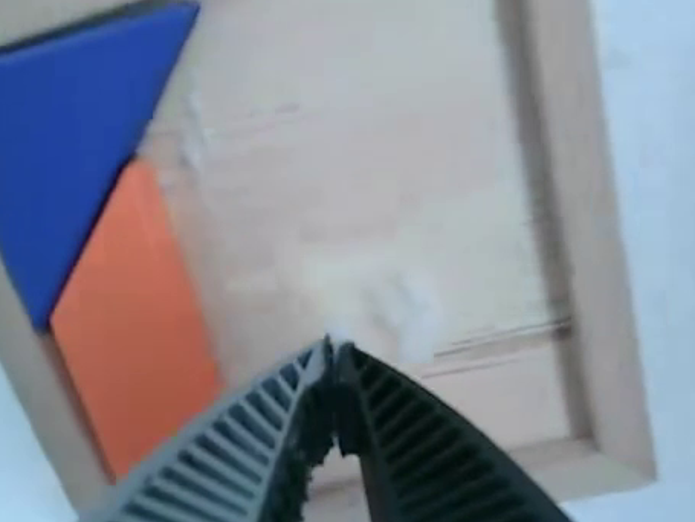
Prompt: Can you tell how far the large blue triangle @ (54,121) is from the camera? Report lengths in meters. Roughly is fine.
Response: 0.12 meters, roughly.

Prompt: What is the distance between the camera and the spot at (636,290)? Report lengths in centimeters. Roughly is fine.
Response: Its depth is about 13 centimeters.

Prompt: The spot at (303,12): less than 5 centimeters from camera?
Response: no

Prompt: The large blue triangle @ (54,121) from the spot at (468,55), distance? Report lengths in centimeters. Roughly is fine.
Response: Around 7 centimeters.

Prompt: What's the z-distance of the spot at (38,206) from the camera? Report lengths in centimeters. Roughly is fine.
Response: 12 centimeters or so.

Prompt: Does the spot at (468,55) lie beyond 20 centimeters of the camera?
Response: no

